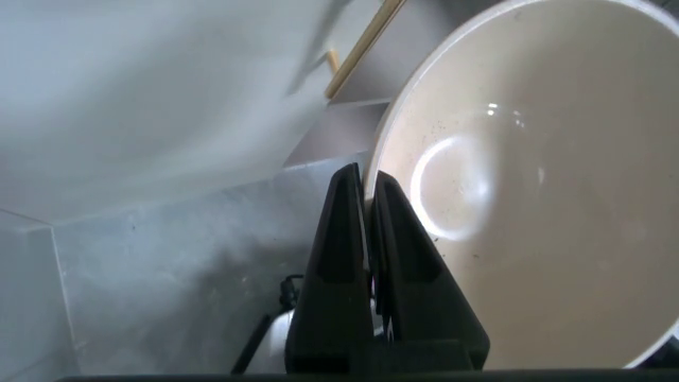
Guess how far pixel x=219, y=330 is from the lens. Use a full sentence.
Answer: In this image, the depth of pixel x=219, y=330 is roughly 731 millimetres.
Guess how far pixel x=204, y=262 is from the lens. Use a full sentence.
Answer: In this image, the depth of pixel x=204, y=262 is roughly 736 millimetres.
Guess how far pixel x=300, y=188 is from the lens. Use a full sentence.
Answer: In this image, the depth of pixel x=300, y=188 is roughly 863 millimetres.
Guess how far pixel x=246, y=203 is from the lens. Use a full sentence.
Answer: In this image, the depth of pixel x=246, y=203 is roughly 798 millimetres.
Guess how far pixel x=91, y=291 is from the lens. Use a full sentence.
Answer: In this image, the depth of pixel x=91, y=291 is roughly 642 millimetres.
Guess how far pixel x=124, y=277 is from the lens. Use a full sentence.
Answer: In this image, the depth of pixel x=124, y=277 is roughly 668 millimetres.
